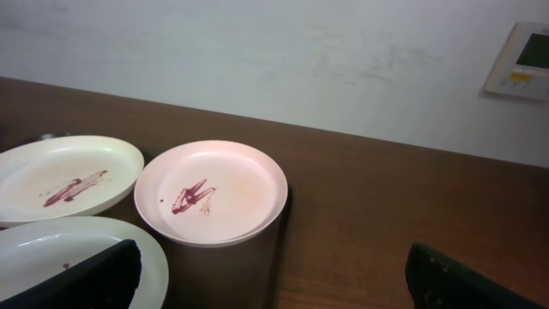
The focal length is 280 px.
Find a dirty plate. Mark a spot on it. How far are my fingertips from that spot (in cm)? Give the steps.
Where the fingertips would meet: at (271, 255), depth ≈ 9.5 cm
Dirty plate: at (210, 194), depth ≈ 36.5 cm
Forward = object depth - fingertip depth = 36.5 - 9.5 = 27.0 cm
Right of the fingertips ≈ -8.0 cm
Down from the fingertips ≈ 1.9 cm
Straight-line distance = √(forward² + right² + down²) = √(27.0² + (-8.0)² + 1.9²) = 28.2 cm
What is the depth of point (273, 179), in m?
0.390
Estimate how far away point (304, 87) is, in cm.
59.4
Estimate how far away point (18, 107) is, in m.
0.536
